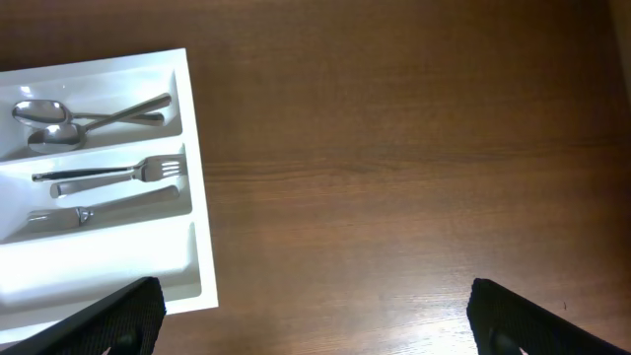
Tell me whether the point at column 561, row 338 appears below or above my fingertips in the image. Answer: below
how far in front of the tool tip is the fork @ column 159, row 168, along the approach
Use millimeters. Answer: 334
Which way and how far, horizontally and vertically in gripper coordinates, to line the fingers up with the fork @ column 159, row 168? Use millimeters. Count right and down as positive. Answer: (-215, 102)
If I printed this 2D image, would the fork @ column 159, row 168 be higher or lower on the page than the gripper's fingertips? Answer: higher
